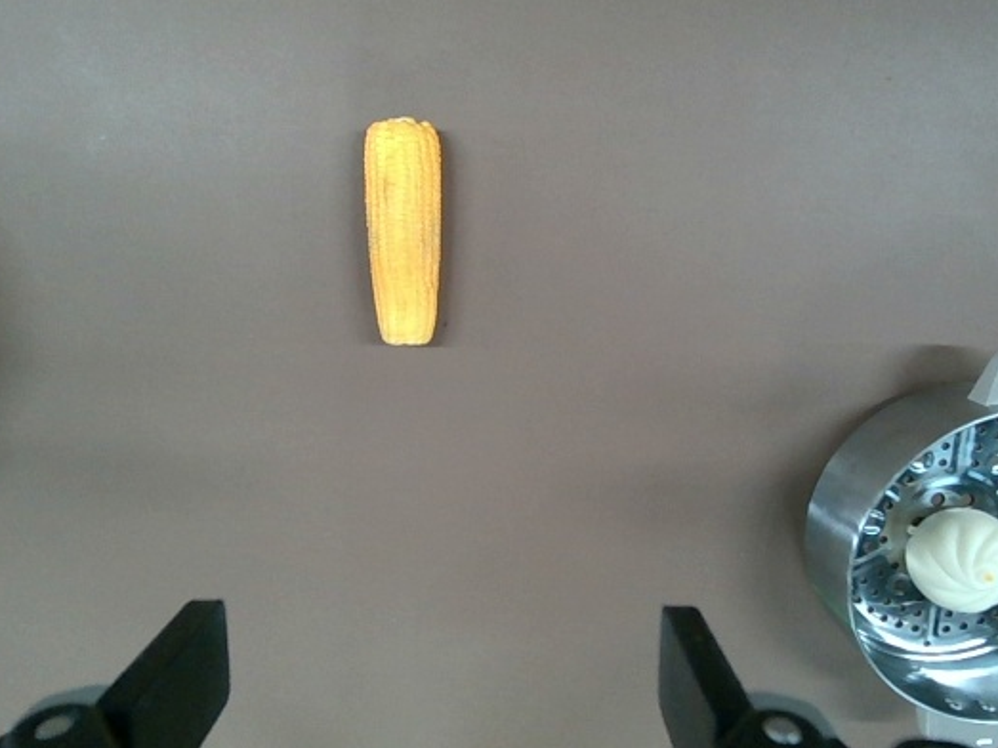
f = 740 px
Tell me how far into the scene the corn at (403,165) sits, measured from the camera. 48.7 centimeters
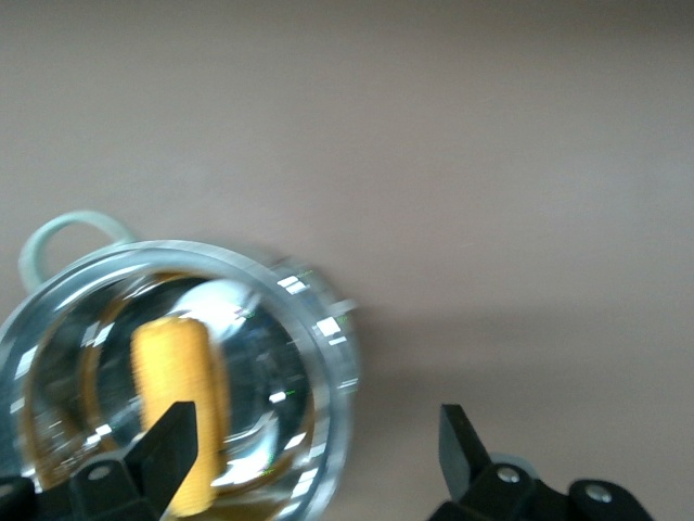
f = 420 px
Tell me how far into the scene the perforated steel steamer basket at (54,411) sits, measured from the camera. 28.9 centimeters
